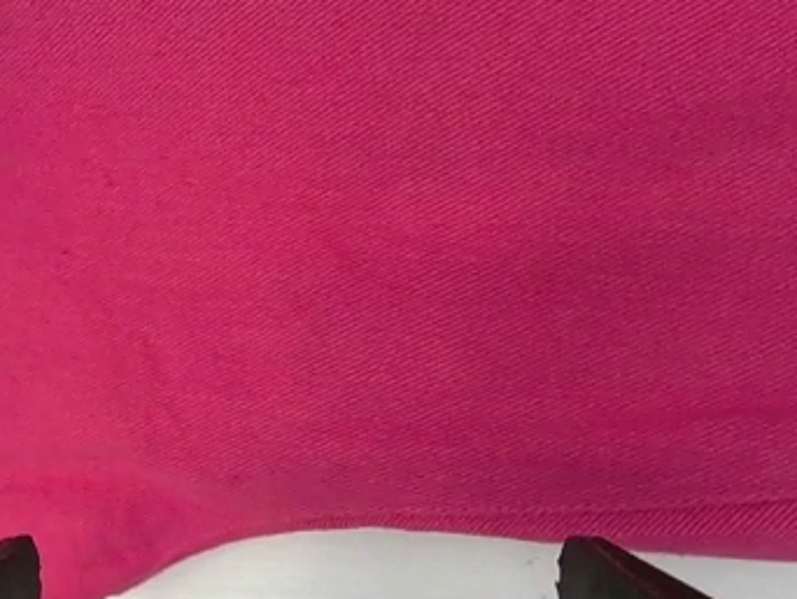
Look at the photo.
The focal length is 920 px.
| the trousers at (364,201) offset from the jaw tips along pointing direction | 0.108 metres |
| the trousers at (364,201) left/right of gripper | Right |
